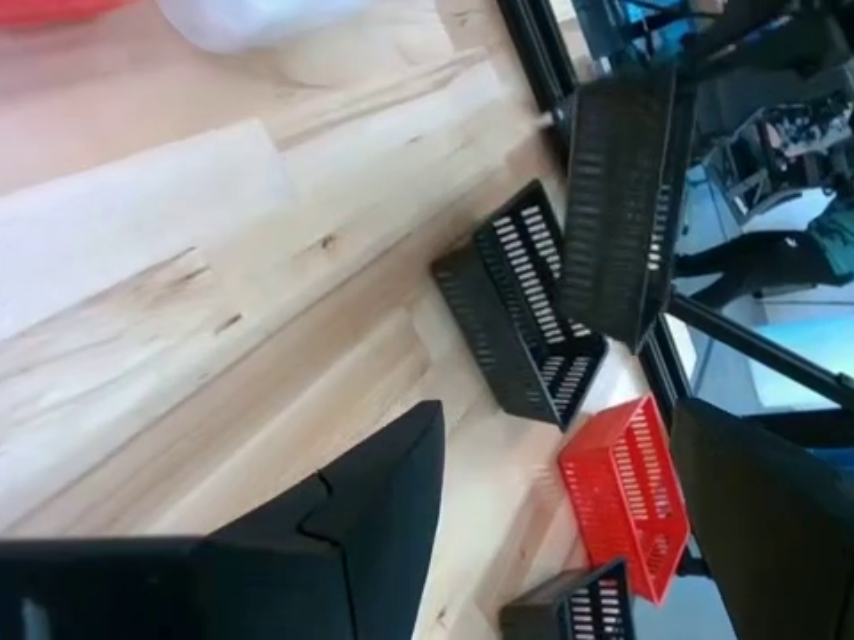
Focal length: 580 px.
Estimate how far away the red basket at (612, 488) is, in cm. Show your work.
Actual size ≈ 16.8 cm
Opposite edges: (601, 413), (661, 601)
Size in the image = √((661 − 601)² + (601 − 413)²) = 197 px
Distance = focal length × actual size ÷ size in the image = 580 × 16.8 ÷ 197 = 49.5 cm
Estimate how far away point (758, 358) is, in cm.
62.5
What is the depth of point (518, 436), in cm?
45.5
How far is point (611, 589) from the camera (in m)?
0.45
